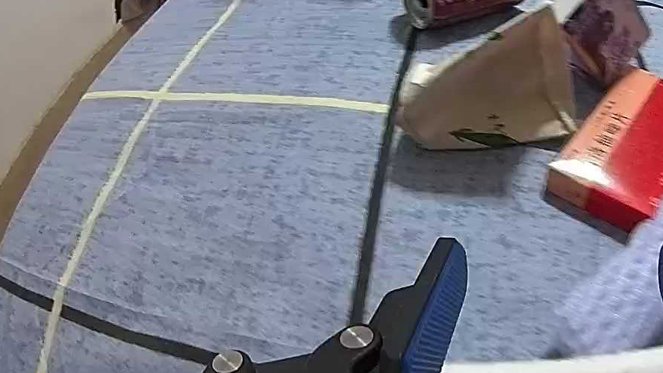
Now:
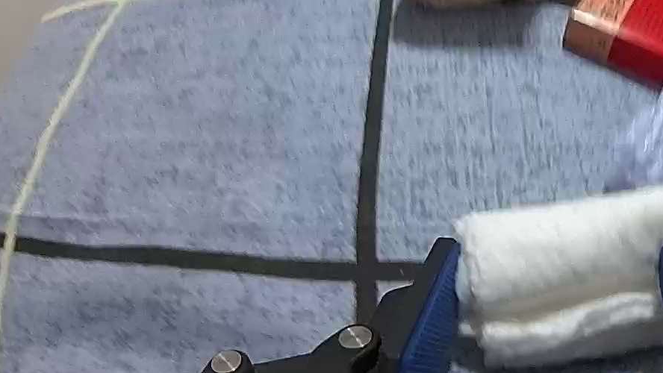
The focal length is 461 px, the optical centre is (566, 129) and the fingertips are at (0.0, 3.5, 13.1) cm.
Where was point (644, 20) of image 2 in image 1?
[620, 171]
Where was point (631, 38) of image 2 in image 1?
[605, 189]
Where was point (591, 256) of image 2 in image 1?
out of view
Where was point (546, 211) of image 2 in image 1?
[486, 370]
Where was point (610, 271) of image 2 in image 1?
out of view
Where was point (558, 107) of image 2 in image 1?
[526, 262]
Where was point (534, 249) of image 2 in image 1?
out of view
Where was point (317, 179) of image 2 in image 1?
[316, 309]
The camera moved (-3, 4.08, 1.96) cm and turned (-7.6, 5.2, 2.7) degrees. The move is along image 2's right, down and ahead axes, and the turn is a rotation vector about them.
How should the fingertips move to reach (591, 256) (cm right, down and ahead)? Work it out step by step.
Same point in image 1: out of view, so can't triangulate
Depth by eye: about 11.4 cm
Right of the camera = (x - centre x) * depth / focal length = (591 - 566) * 11.4 / 461 = 0.6 cm
Down from the camera = (y - centre y) * depth / focal length = (256 - 129) * 11.4 / 461 = 3.1 cm
Offset = (right, down, depth) - fingertips = (0.6, 3.1, 11.4) - (0.0, 3.5, 13.1) = (0.6, -0.4, -1.7) cm
Would closing now pinch that exact spot? yes
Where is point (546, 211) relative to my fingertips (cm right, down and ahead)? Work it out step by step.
Same point in image 1: (486, 370)
Lens distortion: too large to triangulate
Depth by eye: about 12.1 cm
Right of the camera = (x - centre x) * depth / focal length = (546 - 566) * 12.1 / 461 = -0.5 cm
Down from the camera = (y - centre y) * depth / focal length = (211 - 129) * 12.1 / 461 = 2.2 cm
Offset = (right, down, depth) - fingertips = (-0.5, 2.2, 12.1) - (0.0, 3.5, 13.1) = (-0.5, -1.3, -1.0) cm
Would closing now pinch that exact spot? maybe
